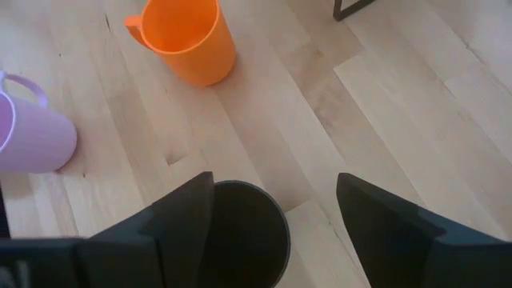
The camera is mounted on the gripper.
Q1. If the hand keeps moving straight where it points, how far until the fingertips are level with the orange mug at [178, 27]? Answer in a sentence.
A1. The forward offset of the orange mug at [178, 27] from the gripper's fingertips along the tool axis is 9 in.

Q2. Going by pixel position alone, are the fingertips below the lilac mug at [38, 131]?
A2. Yes.

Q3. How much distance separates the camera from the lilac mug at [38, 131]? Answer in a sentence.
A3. The lilac mug at [38, 131] is at a depth of 11 in.

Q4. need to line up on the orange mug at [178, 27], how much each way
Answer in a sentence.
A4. Relative to where the gripper currently aims, the orange mug at [178, 27] lies 4 in left and 3 in up.

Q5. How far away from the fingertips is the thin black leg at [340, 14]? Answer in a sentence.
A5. The Euclidean distance from the gripper fingertips to the thin black leg at [340, 14] is 11 in.

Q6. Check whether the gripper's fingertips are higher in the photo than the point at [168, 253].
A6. Yes.

